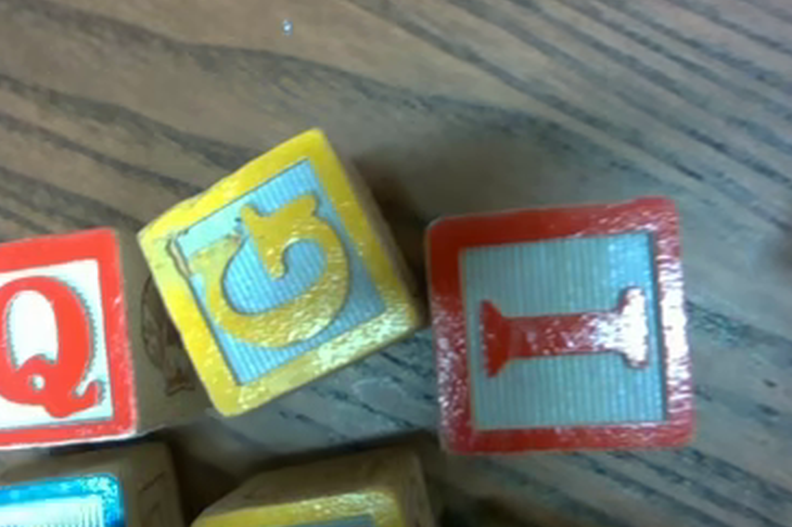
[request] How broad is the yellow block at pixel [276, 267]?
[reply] 3.0 centimeters
